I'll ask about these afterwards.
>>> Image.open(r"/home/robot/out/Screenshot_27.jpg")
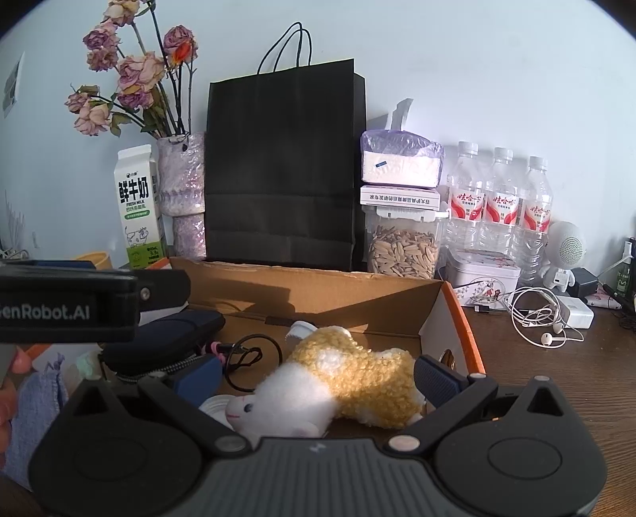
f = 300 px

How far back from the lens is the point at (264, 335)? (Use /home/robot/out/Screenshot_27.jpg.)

Its depth is about 30.9 cm.

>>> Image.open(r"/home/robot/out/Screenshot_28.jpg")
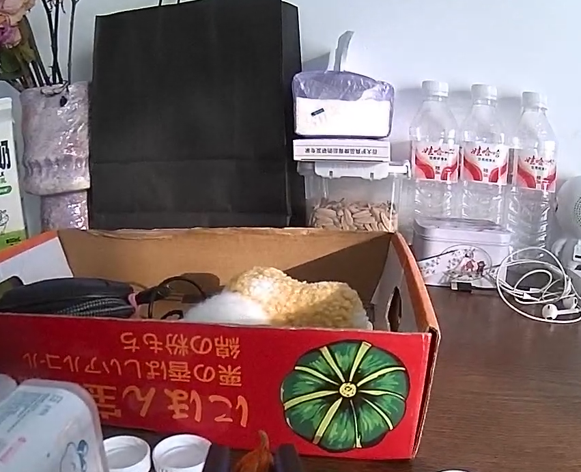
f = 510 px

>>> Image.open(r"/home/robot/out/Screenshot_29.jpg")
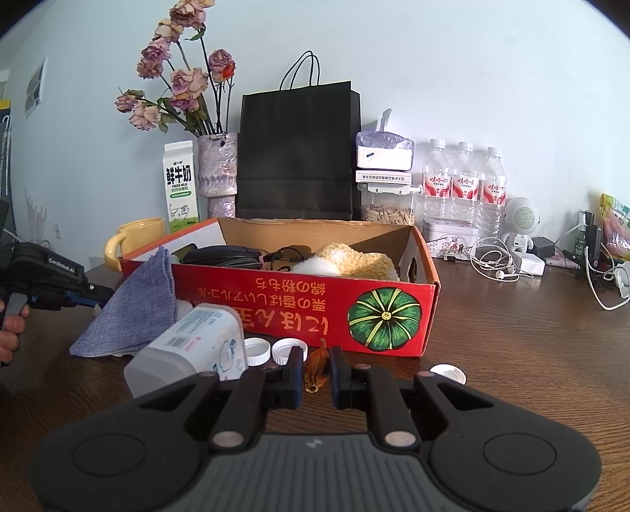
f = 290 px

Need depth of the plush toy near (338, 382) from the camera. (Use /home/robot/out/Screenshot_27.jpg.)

Approximately 18.4 cm.

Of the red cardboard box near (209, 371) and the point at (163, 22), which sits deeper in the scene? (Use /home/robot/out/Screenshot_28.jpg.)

Probably the point at (163, 22).

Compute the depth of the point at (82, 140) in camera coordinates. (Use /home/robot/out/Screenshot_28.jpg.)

61.7 cm, roughly.

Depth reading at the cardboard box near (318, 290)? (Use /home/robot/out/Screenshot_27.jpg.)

31.1 cm.

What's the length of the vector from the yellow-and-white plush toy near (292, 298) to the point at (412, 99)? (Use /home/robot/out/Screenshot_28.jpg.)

They're about 40.4 cm apart.

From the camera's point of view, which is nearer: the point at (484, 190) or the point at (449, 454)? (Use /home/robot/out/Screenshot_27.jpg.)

the point at (449, 454)

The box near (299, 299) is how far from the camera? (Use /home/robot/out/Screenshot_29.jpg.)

23.8 cm, roughly.

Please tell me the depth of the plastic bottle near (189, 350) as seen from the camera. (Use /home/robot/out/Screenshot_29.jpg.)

It's about 14.7 cm away.

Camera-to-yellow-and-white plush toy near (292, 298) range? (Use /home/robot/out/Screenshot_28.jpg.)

32.0 cm.

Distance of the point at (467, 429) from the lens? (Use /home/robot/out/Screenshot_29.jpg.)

Its depth is about 5.5 cm.

